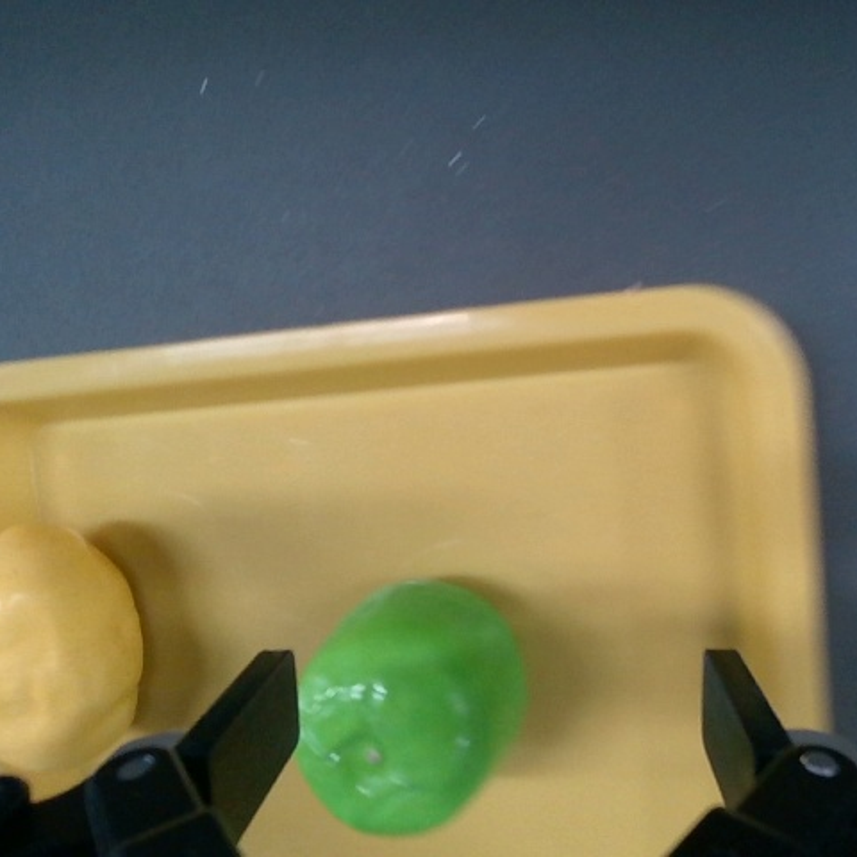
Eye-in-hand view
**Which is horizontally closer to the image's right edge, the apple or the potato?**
the apple

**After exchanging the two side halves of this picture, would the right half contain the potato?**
yes

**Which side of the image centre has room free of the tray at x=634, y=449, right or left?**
left

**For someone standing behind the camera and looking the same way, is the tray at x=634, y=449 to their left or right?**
right

